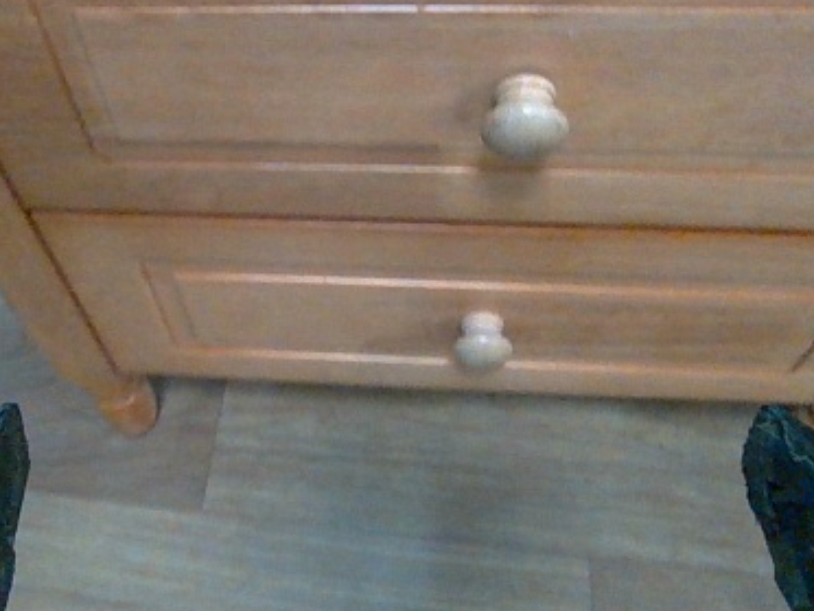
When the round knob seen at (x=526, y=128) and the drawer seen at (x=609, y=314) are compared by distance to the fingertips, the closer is the round knob.
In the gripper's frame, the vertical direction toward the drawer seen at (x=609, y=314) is down.
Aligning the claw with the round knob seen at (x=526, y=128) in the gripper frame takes 5.8 cm right and 3.0 cm down.
